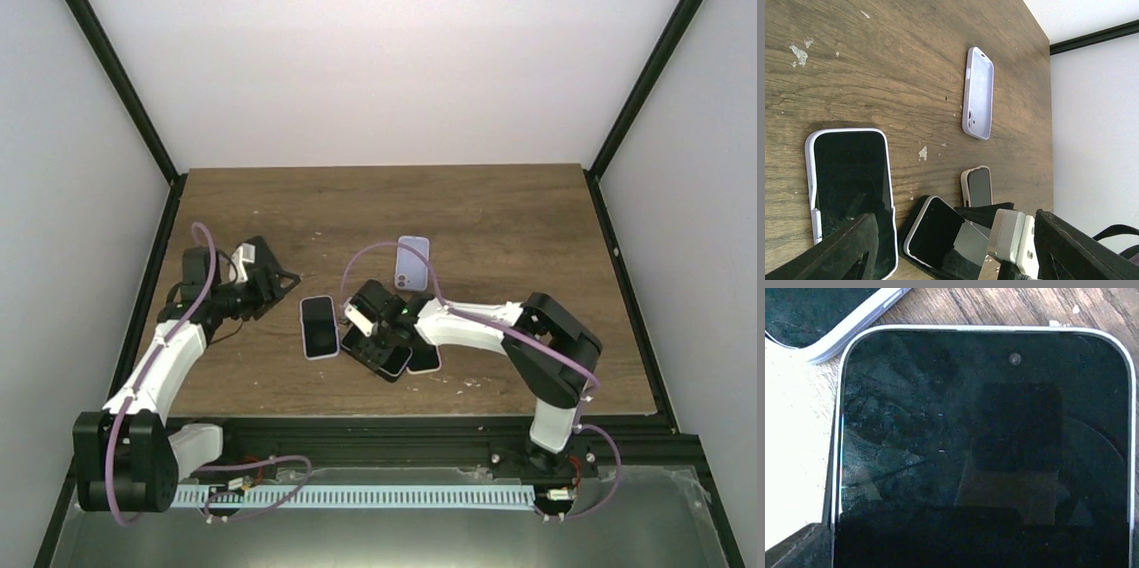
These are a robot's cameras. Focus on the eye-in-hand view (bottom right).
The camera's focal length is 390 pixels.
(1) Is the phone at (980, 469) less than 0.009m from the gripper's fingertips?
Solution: No
